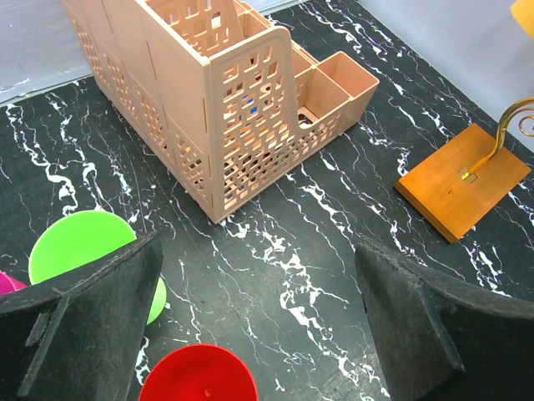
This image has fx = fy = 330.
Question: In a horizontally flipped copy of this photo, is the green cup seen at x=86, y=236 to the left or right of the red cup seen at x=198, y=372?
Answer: right

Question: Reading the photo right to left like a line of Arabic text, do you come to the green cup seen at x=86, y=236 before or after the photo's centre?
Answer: after

